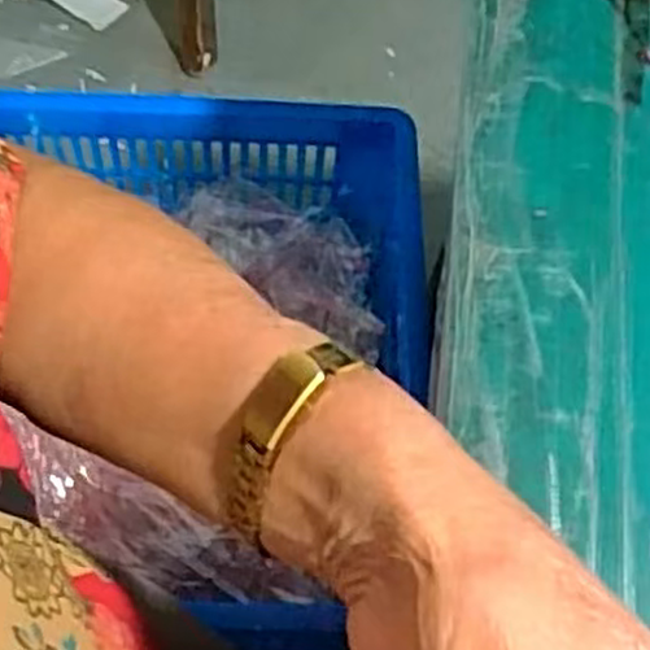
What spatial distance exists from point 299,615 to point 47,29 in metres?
1.020

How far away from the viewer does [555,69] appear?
1.184 feet

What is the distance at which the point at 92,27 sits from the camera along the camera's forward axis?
1.360 metres

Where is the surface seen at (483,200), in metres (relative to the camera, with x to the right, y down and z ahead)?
(0.053, -0.043, 0.334)

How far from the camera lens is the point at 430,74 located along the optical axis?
4.488 ft

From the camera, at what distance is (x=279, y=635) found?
62.7 centimetres

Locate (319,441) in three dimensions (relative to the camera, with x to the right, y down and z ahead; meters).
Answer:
(-0.002, 0.029, 0.235)

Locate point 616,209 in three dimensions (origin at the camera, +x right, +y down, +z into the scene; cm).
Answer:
(9.7, -3.9, 33.2)

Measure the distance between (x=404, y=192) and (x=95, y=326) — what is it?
2.059 feet

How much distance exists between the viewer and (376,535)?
219mm

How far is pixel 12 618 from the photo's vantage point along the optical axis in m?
0.253

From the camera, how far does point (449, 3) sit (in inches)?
53.77

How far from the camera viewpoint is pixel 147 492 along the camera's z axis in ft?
2.427

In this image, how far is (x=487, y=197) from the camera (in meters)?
0.334

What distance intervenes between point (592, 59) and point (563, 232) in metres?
0.079

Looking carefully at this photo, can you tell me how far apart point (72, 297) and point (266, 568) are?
472mm

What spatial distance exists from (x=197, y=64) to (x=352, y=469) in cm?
118.7
